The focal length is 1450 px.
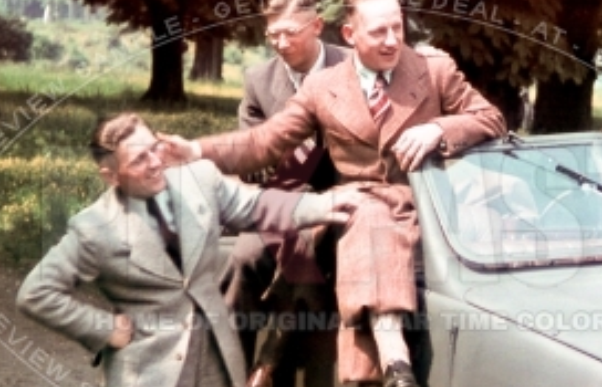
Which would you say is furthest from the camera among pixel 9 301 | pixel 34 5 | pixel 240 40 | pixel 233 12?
pixel 34 5

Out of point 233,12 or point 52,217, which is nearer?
point 52,217

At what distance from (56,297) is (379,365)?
1.13 meters

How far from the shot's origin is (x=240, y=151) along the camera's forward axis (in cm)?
555

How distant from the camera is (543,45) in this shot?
11772 millimetres

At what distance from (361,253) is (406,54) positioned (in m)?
0.92

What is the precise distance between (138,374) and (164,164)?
2.44 feet

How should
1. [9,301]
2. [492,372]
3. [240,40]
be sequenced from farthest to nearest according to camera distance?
[240,40] → [9,301] → [492,372]

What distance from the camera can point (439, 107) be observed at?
5.50 metres

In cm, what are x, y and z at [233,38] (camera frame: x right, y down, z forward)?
(-120, -275, 2591)

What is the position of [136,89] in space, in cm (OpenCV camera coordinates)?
(-305, -192, 2700)

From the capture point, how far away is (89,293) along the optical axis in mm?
11222

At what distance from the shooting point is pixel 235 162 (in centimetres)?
554

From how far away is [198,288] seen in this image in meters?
5.11

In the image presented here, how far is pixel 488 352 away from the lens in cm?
477

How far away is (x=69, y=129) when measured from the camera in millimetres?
18791

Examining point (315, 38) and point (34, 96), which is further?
point (34, 96)

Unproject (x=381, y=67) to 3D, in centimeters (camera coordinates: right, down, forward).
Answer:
(30, -47, 540)

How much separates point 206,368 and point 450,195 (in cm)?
106

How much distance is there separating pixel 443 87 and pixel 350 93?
0.35m

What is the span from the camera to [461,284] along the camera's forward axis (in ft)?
16.3

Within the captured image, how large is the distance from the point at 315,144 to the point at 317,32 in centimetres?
46

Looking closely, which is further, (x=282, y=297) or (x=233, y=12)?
(x=233, y=12)
